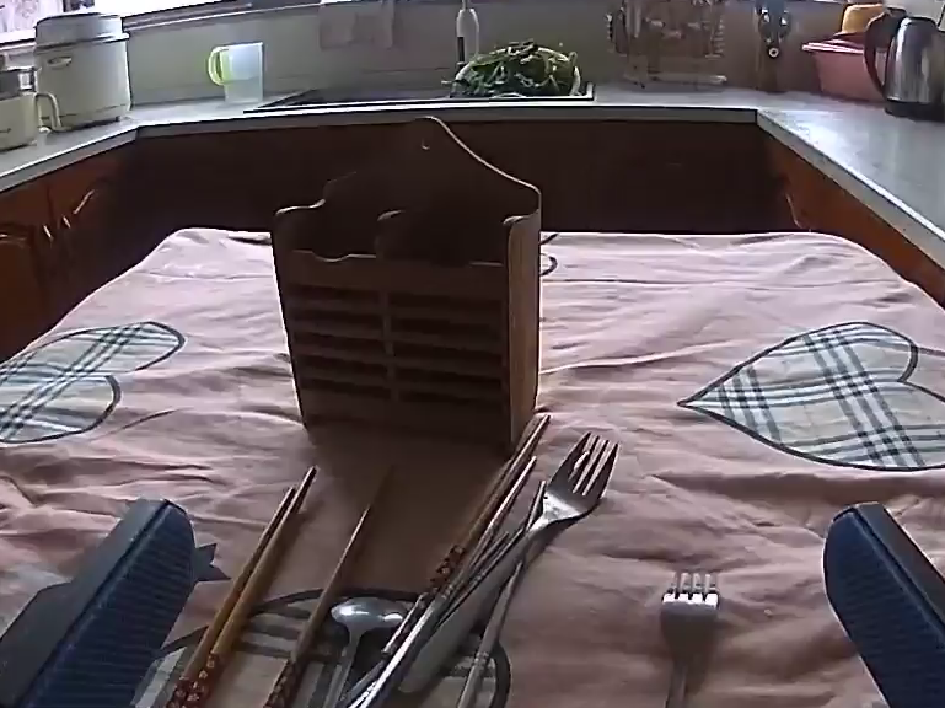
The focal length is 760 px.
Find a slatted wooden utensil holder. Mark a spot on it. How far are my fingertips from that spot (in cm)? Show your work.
Where the fingertips would meet: at (511, 494), depth ≈ 12.9 cm
Slatted wooden utensil holder: at (411, 271), depth ≈ 41.2 cm
Forward = object depth - fingertip depth = 41.2 - 12.9 = 28.3 cm
Right of the fingertips ≈ -5.2 cm
Down from the fingertips ≈ -4.4 cm
Straight-line distance = √(forward² + right² + down²) = √(28.3² + (-5.2)² + (-4.4)²) = 29.1 cm
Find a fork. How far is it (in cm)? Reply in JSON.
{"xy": [690, 604], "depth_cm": 29.5}
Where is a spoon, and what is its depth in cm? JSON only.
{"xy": [363, 615], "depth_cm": 30.5}
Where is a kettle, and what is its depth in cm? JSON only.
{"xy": [908, 43], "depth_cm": 140.6}
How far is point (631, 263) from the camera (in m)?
0.735
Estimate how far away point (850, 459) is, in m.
0.397
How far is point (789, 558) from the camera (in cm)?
32.7
